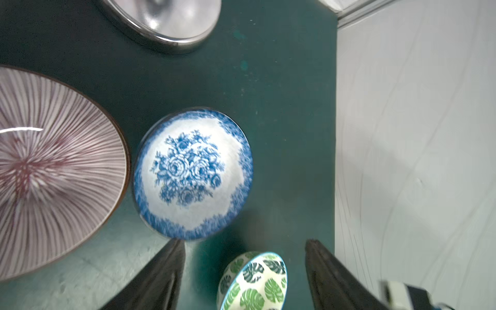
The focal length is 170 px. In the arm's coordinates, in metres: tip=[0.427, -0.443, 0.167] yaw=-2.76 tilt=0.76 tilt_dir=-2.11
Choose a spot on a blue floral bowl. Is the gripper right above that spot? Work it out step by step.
Blue floral bowl: at (193, 168)
Spot straight below the gripper: (188, 203)
Error right in the image ≈ 0.006 m
Error up in the image ≈ 0.031 m
Image right, in the arm's axes = (cos(yaw), sin(yaw)) = (cos(-2.76), sin(-2.76)) = (-0.928, -0.372)
Image up, in the arm's axes = (-sin(yaw), cos(yaw)) = (0.372, -0.928)
Move = error right × image right + error up × image up = 0.006 × (-0.928, -0.372) + 0.031 × (0.372, -0.928) = (0.006, -0.031) m
Target = tip + move = (0.427, -0.443) + (0.006, -0.031) = (0.433, -0.474) m
Length of the move = √(0.006² + (-0.031)²) = 0.032 m
Lined up (within 0.02 m)? 0.032 ≥ 0.02, so no
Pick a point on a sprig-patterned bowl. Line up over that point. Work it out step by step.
Sprig-patterned bowl: at (254, 280)
Spot straight below the gripper: (188, 203)
Error right in the image ≈ 0.098 m
Error up in the image ≈ -0.127 m
Image right, in the arm's axes = (cos(yaw), sin(yaw)) = (cos(-2.76), sin(-2.76)) = (-0.928, -0.372)
Image up, in the arm's axes = (-sin(yaw), cos(yaw)) = (0.372, -0.928)
Move = error right × image right + error up × image up = 0.098 × (-0.928, -0.372) + (-0.127) × (0.372, -0.928) = (-0.138, 0.081) m
Target = tip + move = (0.427, -0.443) + (-0.138, 0.081) = (0.289, -0.362) m
Length of the move = √((-0.138)² + 0.081²) = 0.160 m
Lined up before moving (within 0.02 m)? 0.160 ≥ 0.02, so no
